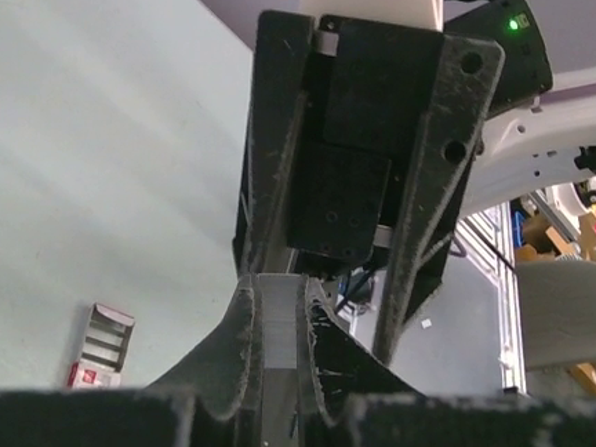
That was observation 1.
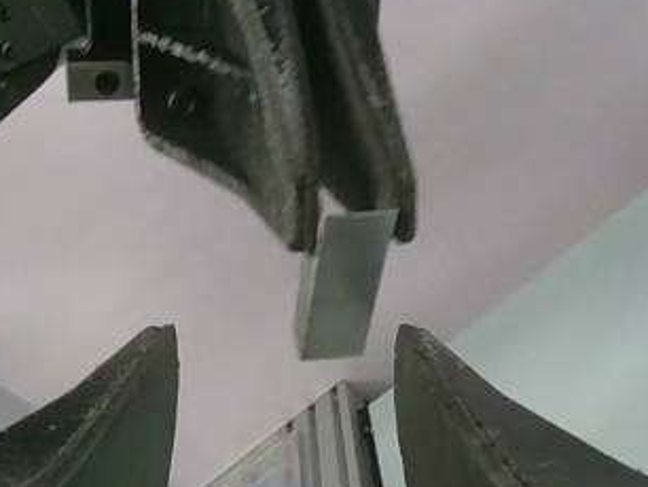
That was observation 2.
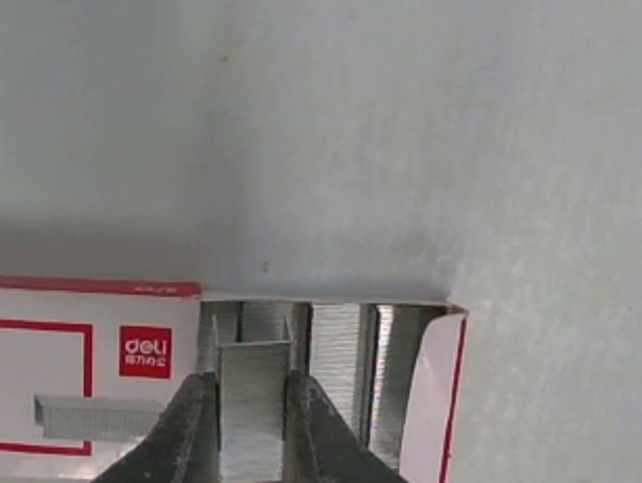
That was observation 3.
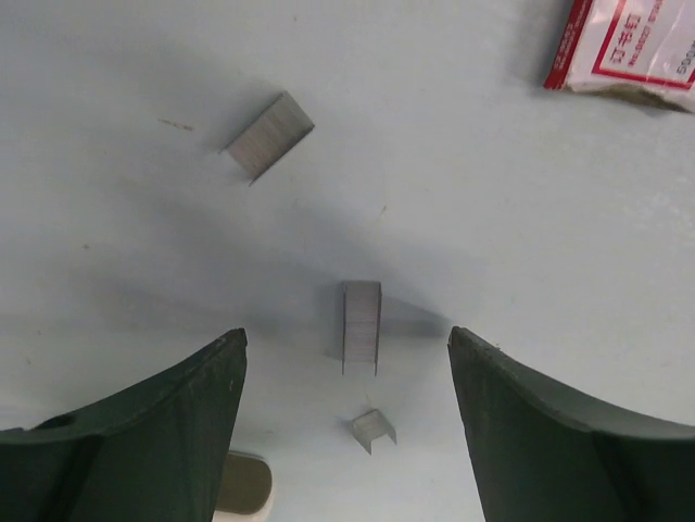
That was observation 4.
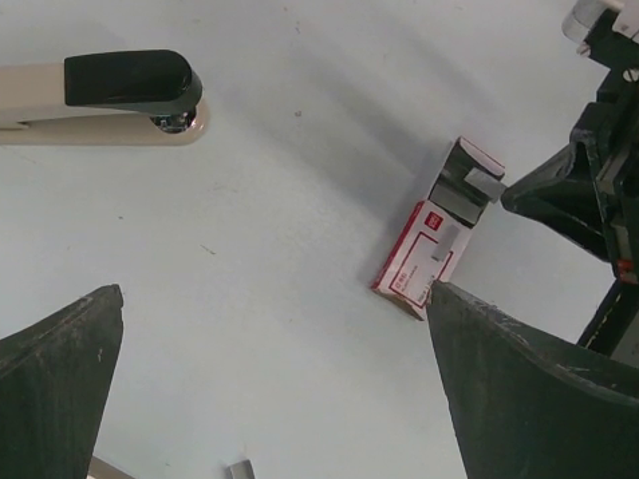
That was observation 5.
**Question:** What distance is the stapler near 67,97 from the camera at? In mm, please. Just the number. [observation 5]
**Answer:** 251

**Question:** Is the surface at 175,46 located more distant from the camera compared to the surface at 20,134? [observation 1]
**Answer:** Yep.

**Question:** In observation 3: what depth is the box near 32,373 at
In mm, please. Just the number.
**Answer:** 152

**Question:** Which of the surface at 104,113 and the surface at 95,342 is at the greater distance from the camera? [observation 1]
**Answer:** surface at 104,113

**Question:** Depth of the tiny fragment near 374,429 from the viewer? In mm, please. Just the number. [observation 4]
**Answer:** 177

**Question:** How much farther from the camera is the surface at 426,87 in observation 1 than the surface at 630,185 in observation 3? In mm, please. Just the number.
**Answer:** 30

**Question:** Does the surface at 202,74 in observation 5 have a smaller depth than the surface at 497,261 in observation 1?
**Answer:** Yep.

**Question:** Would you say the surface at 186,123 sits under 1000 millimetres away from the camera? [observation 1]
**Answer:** Yep.

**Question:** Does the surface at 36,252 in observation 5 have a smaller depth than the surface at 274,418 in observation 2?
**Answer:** Yep.

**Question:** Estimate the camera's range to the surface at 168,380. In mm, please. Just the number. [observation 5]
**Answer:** 298

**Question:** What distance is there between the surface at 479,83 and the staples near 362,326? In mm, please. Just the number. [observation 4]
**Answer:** 86

